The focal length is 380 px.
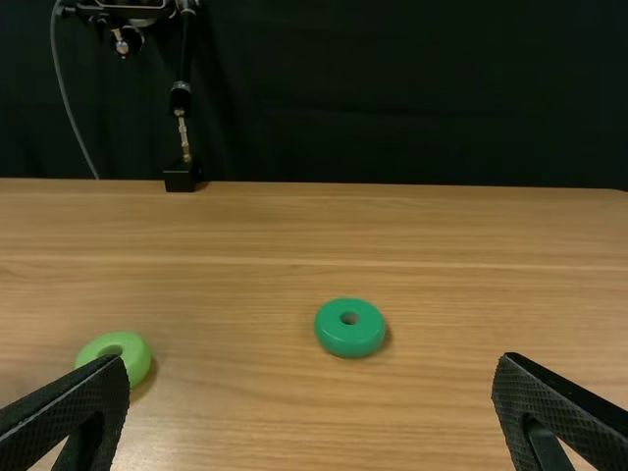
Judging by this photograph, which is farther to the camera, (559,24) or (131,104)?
(131,104)

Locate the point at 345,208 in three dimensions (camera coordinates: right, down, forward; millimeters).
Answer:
(54, -41, 540)

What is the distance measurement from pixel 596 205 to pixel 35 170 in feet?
3.25

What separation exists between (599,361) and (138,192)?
1.963 feet

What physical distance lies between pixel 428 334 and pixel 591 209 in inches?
15.37

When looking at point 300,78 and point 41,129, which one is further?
point 41,129

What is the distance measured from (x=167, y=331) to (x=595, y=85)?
0.74 m

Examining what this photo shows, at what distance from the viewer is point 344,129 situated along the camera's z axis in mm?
690

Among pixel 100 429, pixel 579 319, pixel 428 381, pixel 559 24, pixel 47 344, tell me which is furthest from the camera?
pixel 559 24

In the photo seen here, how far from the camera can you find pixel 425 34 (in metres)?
0.61

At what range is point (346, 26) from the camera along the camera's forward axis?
611mm

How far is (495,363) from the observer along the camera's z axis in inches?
11.80

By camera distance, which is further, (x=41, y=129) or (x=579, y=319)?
(x=41, y=129)

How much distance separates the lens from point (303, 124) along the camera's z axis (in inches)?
27.29

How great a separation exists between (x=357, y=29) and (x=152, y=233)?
0.45m

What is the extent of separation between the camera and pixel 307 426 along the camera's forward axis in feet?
0.83

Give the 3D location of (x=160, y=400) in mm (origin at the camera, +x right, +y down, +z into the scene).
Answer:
(-106, 118, 272)

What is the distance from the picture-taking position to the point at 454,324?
0.34 m

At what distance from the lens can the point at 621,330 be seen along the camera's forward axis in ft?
1.09

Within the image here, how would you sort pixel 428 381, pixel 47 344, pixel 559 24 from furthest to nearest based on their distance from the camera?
pixel 559 24 > pixel 47 344 > pixel 428 381

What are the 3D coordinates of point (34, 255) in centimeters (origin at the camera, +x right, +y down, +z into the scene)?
(-31.7, 2.1, 43.7)

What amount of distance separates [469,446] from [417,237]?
0.878 feet

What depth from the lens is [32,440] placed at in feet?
0.21
